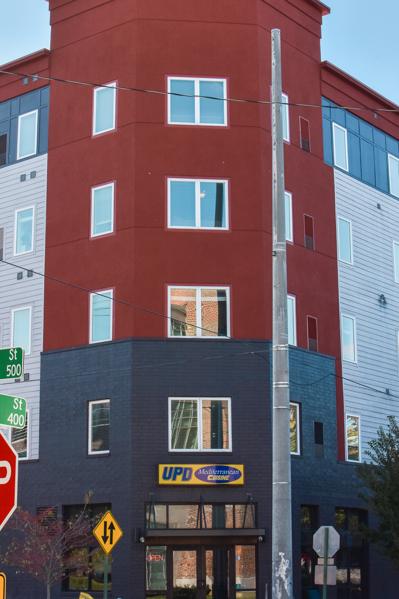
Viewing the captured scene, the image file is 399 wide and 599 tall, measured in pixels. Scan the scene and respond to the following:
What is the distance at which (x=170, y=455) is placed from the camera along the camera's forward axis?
81.7ft

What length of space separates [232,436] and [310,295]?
20.3 feet

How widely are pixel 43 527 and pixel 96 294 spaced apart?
23.7 ft

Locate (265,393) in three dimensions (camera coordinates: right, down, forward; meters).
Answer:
(1.98, 2.82, 25.76)

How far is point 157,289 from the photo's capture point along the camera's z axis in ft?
85.5

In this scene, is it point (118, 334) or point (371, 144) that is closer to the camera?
point (118, 334)

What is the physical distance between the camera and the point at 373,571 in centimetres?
3011

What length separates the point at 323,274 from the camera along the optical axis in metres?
29.8

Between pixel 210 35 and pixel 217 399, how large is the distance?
38.9 ft

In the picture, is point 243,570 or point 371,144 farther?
point 371,144

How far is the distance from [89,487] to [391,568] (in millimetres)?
12285

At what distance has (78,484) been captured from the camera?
25.9 m

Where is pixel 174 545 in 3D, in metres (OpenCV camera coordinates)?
(-0.72, 7.03, 24.56)

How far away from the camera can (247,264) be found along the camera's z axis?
26.5 metres

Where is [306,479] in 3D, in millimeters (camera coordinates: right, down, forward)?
(3342, 5646, 27030)

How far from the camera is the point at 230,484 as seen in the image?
81.9 feet

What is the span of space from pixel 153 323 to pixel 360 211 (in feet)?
36.6

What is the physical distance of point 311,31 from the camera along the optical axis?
31187mm

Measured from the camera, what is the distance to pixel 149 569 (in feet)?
79.8

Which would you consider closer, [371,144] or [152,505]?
[152,505]

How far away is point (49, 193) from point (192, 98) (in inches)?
228
